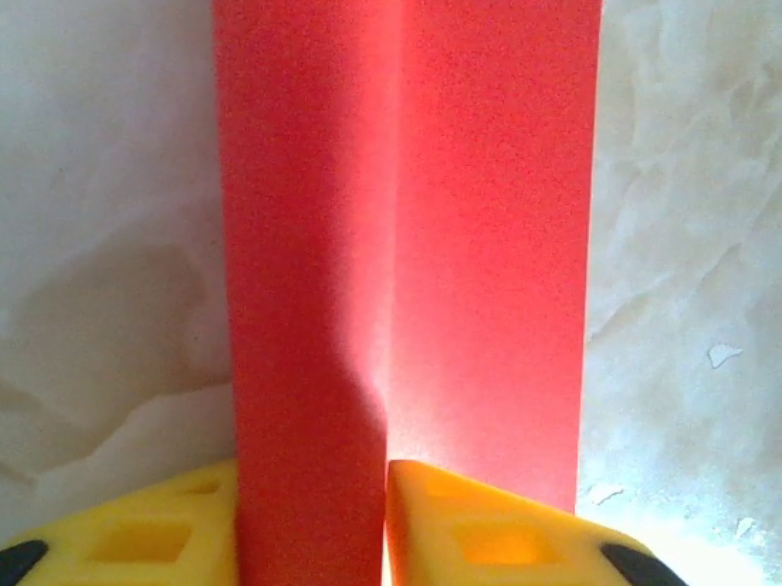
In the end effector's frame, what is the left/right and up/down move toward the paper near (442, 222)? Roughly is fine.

Right by 2 cm; up by 4 cm

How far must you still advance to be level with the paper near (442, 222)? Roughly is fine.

2 cm

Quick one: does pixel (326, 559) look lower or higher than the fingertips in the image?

Lower

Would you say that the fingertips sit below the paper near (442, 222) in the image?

Yes

